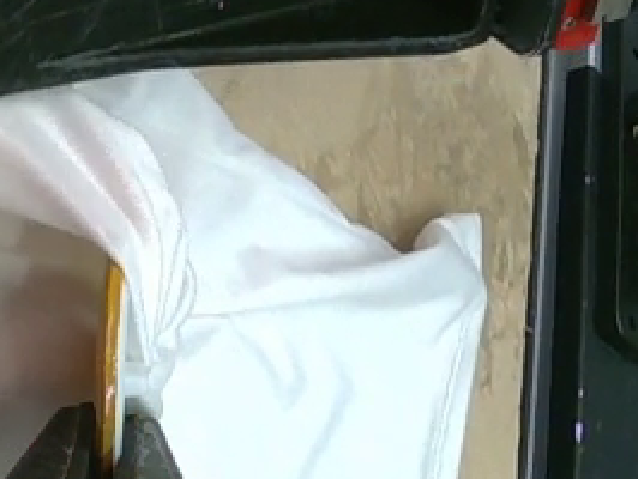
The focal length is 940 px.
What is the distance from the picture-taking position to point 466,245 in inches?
12.50

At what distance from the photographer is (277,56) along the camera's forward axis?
0.472ft

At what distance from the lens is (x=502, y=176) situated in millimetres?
379

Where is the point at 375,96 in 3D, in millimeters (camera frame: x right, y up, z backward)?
(17, 46, -314)

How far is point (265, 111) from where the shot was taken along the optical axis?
26.5 cm

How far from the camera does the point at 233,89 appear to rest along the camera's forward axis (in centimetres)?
25.6

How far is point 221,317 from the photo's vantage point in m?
0.23

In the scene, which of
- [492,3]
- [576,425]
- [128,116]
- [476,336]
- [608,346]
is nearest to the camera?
[492,3]

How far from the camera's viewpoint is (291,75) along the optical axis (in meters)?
0.28

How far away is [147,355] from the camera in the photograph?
14.1cm

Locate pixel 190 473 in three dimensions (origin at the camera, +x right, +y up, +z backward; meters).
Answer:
(-0.030, -0.055, -0.215)

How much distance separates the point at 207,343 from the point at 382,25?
0.10 m

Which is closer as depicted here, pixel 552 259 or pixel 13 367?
pixel 13 367

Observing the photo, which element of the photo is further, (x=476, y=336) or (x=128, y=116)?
(x=476, y=336)

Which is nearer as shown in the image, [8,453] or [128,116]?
[8,453]

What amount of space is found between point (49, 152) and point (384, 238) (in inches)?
7.04

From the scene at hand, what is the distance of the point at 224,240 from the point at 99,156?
93 millimetres

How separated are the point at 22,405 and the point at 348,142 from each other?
16.4 centimetres

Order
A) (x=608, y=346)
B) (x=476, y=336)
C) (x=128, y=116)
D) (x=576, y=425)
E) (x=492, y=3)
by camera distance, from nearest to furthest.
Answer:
(x=492, y=3) < (x=128, y=116) < (x=476, y=336) < (x=576, y=425) < (x=608, y=346)

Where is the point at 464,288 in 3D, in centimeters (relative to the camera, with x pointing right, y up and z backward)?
(4.5, -1.6, -30.7)

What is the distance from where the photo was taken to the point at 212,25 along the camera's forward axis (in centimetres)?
14.1

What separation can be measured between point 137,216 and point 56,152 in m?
0.02

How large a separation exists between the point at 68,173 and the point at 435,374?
0.616 ft
